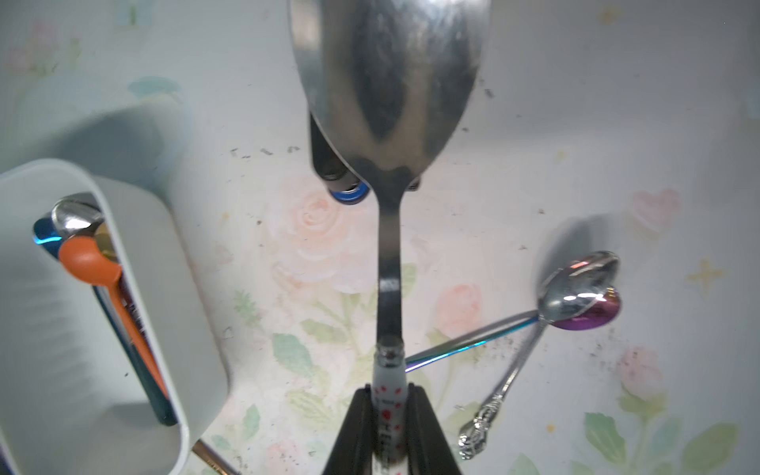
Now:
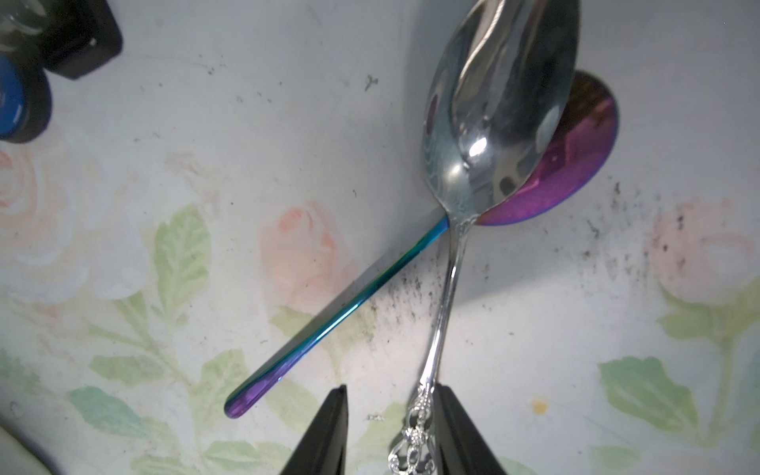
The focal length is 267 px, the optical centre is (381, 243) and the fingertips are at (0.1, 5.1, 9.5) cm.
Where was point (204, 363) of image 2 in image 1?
[375, 344]
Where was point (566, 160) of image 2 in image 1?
[599, 314]
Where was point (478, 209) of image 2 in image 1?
[560, 320]
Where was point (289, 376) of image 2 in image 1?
[422, 368]
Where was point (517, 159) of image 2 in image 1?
[582, 308]
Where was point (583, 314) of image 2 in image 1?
[584, 384]
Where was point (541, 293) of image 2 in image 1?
[568, 367]
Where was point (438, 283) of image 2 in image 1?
[521, 345]
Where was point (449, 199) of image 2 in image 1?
[546, 312]
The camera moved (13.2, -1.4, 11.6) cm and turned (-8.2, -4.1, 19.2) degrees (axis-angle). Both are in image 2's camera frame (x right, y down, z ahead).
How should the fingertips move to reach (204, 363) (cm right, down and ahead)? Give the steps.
In image 1: (375, 344)
Lens distortion: small
With the camera's turn undone = (375, 344) rotated by (8.2, 4.1, -19.2) degrees = (420, 297)
Parallax in x = 420 - 204 = 216 px
Pixels from centre = 420 - 381 = 39 px
Depth = (focal length · move right - pixels from centre · move ahead) / parallax = (267 · 13.2 - 39 · 11.6) / 216 = (3524.4 - 452.4) / 216 = 3072 / 216 = 14.2 cm
Right of the camera ≈ -9.4 cm
Down from the camera ≈ 6.0 cm
Offset = (right, down, depth) - fingertips = (-9.4, 6.0, 14.2) - (0.1, 5.1, 9.5) = (-9.5, 0.9, 4.7) cm
Between the fingers? no
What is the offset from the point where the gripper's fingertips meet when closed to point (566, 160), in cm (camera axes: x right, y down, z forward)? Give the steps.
In image 1: (599, 314)
Lens distortion: small
With the camera's turn undone = (599, 314) rotated by (8.2, 4.1, -19.2) degrees = (636, 196)
Parallax in x = 636 - 566 = 70 px
Pixels from centre = 636 - 381 = 255 px
Depth = (focal length · move right - pixels from centre · move ahead) / parallax = (267 · 13.2 - 255 · 11.6) / 70 = (3524.4 - 2958) / 70 = 566.4 / 70 = 8.1 cm
Right of the camera ≈ 5.6 cm
Down from the camera ≈ -2.3 cm
Offset = (right, down, depth) - fingertips = (5.6, -2.3, 8.1) - (0.1, 5.1, 9.5) = (5.5, -7.4, -1.4) cm
Between the fingers? no
